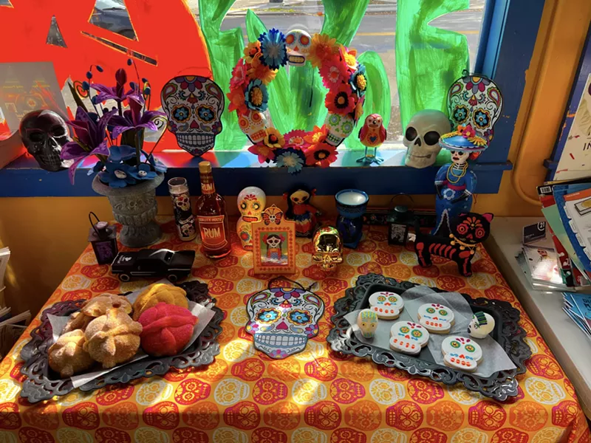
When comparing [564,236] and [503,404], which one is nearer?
[503,404]

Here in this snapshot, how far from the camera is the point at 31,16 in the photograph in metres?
1.30

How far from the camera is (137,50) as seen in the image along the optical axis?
133cm

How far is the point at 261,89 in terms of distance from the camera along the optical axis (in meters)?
1.26

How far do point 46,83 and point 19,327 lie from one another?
0.74m

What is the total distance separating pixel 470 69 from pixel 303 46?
0.53 meters

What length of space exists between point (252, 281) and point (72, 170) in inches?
20.8

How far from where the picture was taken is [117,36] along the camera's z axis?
1.32 metres

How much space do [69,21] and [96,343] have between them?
931 millimetres

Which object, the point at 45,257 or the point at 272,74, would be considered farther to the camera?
the point at 45,257

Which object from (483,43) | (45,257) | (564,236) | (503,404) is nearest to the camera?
(503,404)

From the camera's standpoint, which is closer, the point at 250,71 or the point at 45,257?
the point at 250,71

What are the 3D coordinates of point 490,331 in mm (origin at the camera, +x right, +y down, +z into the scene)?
(444, 251, 1029)

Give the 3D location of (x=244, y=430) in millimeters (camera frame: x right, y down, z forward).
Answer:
(-101, 417, 902)

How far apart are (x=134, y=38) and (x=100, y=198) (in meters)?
0.52

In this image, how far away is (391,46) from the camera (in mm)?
1360

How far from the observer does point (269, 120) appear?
1.42 metres

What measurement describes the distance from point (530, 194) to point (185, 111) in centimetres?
110

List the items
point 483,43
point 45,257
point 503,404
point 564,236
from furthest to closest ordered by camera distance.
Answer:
point 45,257 > point 483,43 > point 564,236 > point 503,404

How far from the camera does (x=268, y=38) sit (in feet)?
3.94

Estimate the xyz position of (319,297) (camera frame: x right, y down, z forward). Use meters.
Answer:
(0.06, 0.20, 1.17)

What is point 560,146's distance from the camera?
133cm

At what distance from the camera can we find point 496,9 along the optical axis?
1.24 metres
